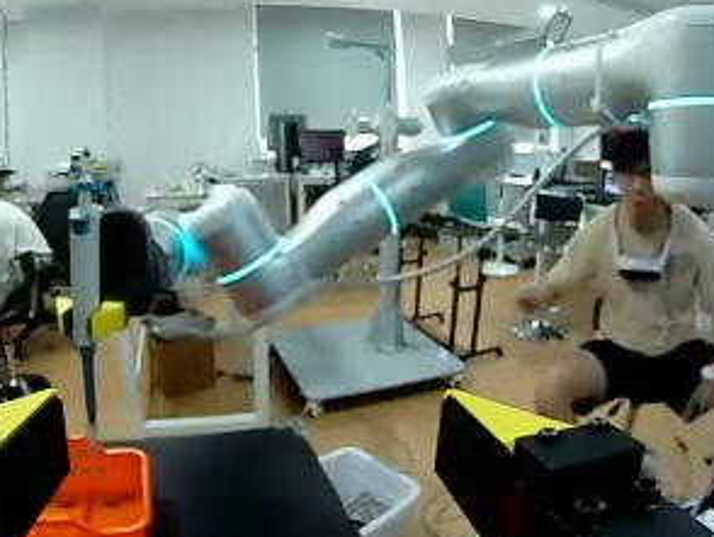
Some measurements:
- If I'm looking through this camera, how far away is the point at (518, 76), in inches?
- 22.6 in.
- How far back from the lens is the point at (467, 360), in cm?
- 272.9 cm.
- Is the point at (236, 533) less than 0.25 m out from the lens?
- Nope.
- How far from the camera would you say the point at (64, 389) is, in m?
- 2.167 m.
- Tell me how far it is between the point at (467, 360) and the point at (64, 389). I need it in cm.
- 206.7 cm.
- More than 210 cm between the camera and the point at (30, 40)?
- Yep.
